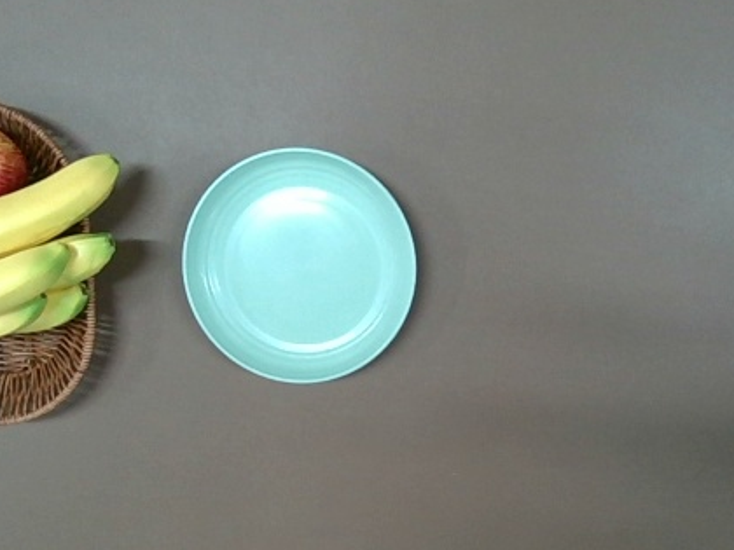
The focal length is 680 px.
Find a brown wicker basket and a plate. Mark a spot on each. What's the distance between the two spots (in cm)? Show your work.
Brown wicker basket: pixel (11, 379), depth ≈ 61.9 cm
Plate: pixel (299, 266), depth ≈ 59.3 cm
Gap across the image ≈ 28.8 cm
Depth gap = 61.9 − 59.3 = 2.6 cm
Straight-line distance = √(gap across the image² + depth gap²) = √(28.8² + 2.6²) = 28.9 cm
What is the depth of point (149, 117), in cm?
57.4
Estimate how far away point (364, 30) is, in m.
0.554
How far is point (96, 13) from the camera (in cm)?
55.7
